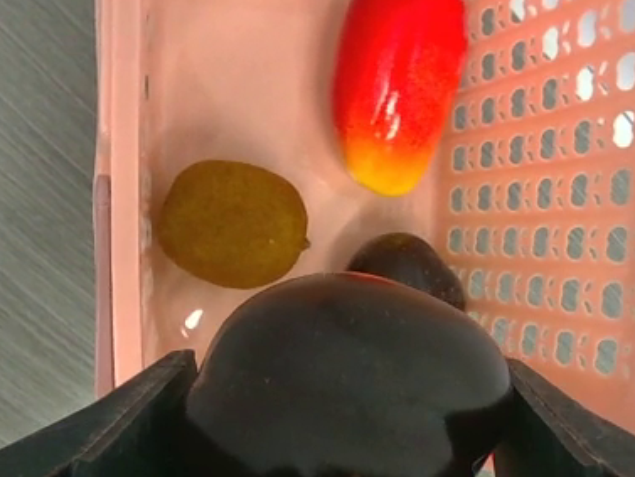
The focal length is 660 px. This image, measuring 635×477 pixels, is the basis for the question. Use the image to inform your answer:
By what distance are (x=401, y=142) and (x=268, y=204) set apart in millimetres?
74

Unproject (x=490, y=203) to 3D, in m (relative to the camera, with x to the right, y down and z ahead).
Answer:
(0.087, -0.017, 0.329)

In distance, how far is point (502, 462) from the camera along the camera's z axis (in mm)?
121

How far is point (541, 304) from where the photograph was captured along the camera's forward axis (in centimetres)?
28.9

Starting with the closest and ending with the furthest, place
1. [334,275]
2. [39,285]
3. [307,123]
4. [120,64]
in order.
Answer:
[334,275] < [120,64] < [39,285] < [307,123]

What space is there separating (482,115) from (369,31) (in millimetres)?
71

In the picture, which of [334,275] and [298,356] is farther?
[334,275]

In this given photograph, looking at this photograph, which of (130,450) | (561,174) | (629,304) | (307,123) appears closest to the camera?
(130,450)

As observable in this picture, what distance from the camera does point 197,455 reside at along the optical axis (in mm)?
113

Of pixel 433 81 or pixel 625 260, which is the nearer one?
pixel 625 260

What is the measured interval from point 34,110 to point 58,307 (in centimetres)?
9.5

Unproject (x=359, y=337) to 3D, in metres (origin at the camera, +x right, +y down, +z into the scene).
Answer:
(0.008, 0.018, 0.117)

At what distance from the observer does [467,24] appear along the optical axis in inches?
13.24

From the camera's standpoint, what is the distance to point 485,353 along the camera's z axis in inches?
4.82

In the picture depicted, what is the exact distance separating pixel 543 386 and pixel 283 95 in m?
0.262

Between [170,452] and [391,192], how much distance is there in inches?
9.53

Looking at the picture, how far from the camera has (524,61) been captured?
309mm

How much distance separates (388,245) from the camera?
340 mm

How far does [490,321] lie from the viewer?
324 millimetres

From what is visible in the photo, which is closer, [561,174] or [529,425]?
[529,425]

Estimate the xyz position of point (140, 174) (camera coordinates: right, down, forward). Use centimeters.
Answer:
(-4.6, -1.7, 17.8)

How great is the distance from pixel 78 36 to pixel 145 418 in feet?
0.880

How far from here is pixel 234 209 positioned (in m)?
0.300
